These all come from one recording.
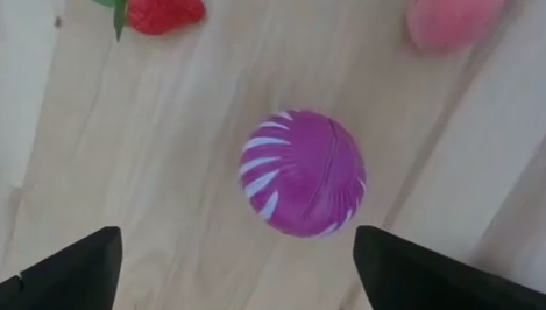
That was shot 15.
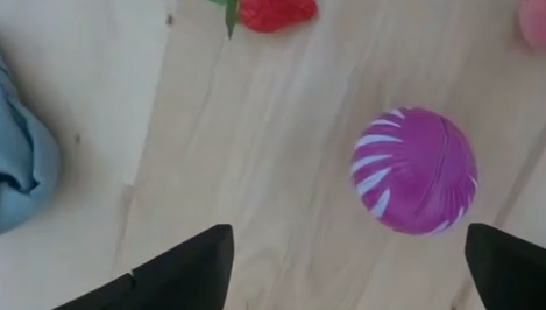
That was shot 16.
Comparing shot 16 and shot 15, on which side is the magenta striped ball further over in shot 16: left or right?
right

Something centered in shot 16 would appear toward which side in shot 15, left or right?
left

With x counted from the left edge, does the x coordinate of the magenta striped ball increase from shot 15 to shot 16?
yes

